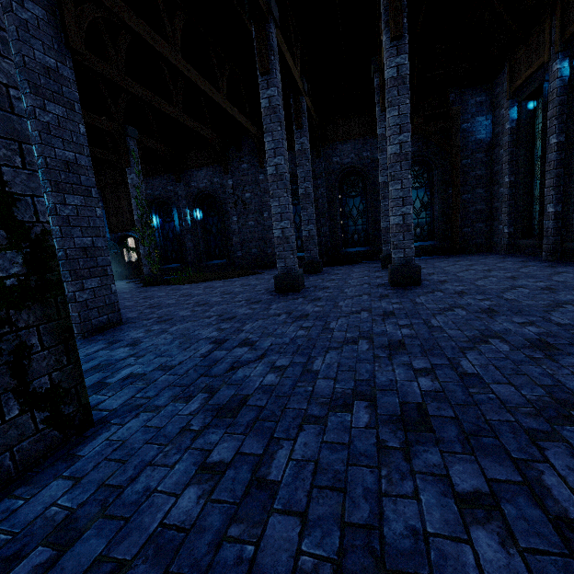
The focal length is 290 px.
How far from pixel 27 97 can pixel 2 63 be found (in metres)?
3.89

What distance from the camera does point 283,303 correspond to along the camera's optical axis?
6.82 m

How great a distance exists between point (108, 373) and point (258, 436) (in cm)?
257

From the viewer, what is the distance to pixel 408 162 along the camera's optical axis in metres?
6.89

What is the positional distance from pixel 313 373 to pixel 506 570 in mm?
2016

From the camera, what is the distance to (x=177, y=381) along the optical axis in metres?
3.26

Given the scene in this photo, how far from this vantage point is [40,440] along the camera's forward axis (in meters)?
2.12

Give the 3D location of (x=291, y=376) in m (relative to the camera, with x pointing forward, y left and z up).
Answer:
(3.07, -0.04, -0.94)

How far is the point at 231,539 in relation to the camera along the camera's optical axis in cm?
142

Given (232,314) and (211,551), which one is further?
(232,314)

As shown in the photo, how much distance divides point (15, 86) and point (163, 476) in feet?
9.45

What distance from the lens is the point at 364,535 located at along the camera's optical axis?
1373 millimetres

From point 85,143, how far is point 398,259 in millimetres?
7163

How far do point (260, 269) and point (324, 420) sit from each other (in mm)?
14218

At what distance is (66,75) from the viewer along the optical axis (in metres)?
5.42

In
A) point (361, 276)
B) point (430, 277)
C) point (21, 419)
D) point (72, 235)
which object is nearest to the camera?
point (21, 419)

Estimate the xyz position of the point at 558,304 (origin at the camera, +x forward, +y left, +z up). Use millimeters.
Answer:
(4613, -4275, -265)

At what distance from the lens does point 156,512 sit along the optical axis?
161cm

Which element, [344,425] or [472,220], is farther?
[472,220]

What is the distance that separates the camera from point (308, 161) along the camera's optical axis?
1133cm

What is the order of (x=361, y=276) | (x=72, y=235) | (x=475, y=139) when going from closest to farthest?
(x=72, y=235) < (x=361, y=276) < (x=475, y=139)

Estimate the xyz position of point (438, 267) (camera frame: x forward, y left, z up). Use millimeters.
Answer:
(10151, -5227, 688)

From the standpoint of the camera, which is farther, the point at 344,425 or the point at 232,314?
the point at 232,314
